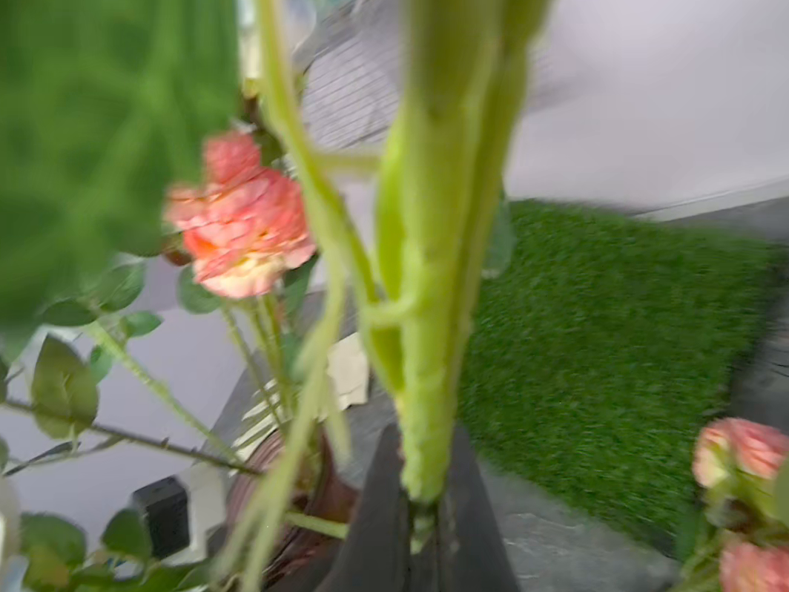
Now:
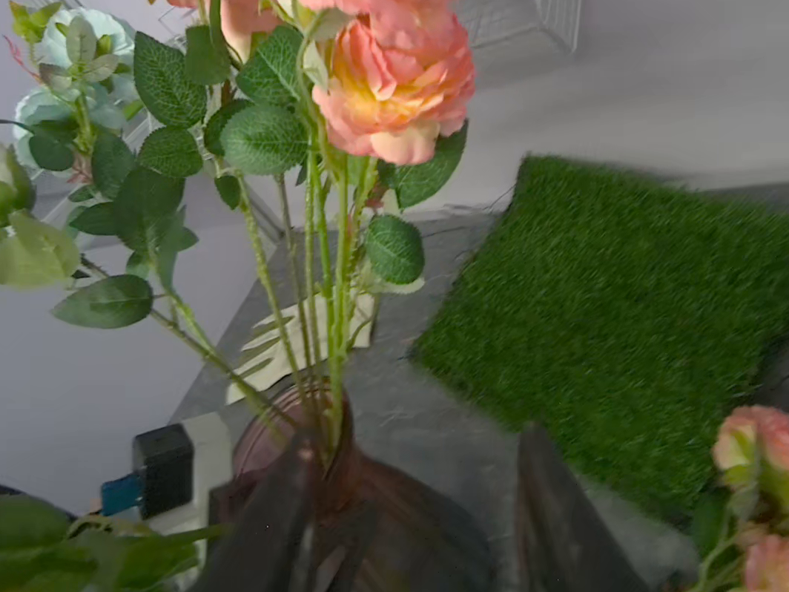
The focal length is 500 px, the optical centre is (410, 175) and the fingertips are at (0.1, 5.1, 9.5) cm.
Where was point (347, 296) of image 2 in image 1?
[333, 362]
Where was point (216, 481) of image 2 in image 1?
[211, 523]
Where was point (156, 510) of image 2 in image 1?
[161, 554]
